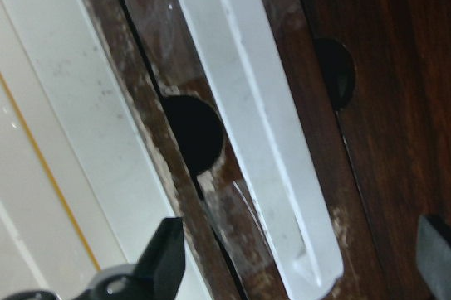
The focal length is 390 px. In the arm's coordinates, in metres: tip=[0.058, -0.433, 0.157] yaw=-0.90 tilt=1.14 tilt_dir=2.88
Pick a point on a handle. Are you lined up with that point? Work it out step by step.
Handle: at (309, 246)
Spot straight below the gripper: (309, 212)
Offset right in the image: about 0.006 m
Offset up in the image: about -0.016 m
Image right, in the arm's axes = (cos(yaw), sin(yaw)) = (cos(-0.90), sin(-0.90)) = (0.622, -0.783)
Image up, in the arm's axes = (-sin(yaw), cos(yaw)) = (0.783, 0.622)
Move = offset right * image right + offset up * image up = 0.006 * (0.622, -0.783) + (-0.016) * (0.783, 0.622) = (-0.009, -0.015) m
New position = tip + move = (0.058, -0.433) + (-0.009, -0.015) = (0.049, -0.448) m
Distance to move = sqrt((-0.009)^2 + (-0.015)^2) = 0.017 m
Lined up (within 0.02 m)? 0.017 < 0.02, so yes
